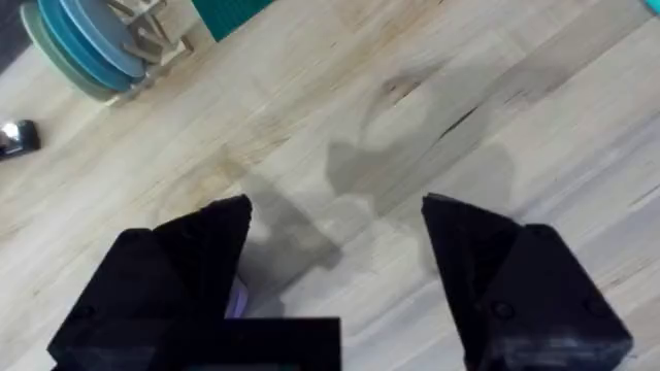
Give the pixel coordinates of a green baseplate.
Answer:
(237, 12)

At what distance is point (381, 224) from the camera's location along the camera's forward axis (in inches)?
16.65

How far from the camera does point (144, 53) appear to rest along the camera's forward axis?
1.398 feet

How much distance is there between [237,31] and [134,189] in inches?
9.22

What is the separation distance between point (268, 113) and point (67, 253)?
32.8 cm

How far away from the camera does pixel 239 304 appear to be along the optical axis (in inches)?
17.11

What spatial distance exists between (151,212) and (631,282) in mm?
540

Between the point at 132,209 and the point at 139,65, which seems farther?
the point at 132,209

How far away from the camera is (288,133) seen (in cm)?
43.8

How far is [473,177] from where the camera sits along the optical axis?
404 mm

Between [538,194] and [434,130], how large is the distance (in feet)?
0.41

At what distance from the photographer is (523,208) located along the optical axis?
15.60 inches

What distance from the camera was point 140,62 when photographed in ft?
1.39

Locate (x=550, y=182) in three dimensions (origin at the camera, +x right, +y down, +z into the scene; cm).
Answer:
(22.3, 0.3, 39.1)

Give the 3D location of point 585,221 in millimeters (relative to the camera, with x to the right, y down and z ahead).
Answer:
(257, 42, 386)

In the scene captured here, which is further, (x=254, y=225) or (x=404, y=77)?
(x=254, y=225)

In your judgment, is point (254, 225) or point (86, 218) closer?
point (254, 225)

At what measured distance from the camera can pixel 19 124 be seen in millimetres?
485
